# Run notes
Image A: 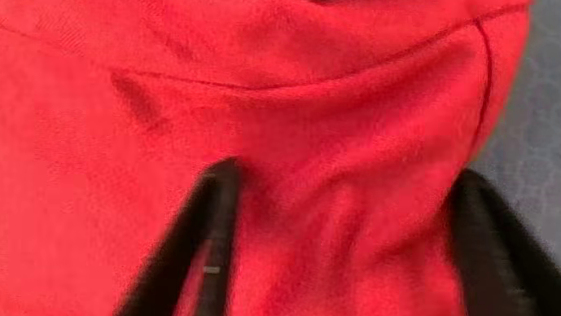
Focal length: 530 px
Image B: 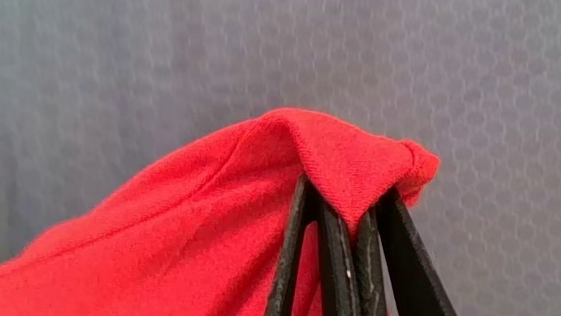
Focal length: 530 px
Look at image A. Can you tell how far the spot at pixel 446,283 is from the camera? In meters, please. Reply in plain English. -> Its depth is about 0.106 meters.
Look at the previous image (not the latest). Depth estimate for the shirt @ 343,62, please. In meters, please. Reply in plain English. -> Somewhere near 0.101 meters.
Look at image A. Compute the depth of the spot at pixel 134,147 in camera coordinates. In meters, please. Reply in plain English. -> About 0.118 meters.
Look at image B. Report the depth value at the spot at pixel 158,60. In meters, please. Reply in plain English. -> It's about 0.205 meters away.
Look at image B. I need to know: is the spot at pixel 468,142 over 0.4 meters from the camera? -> no
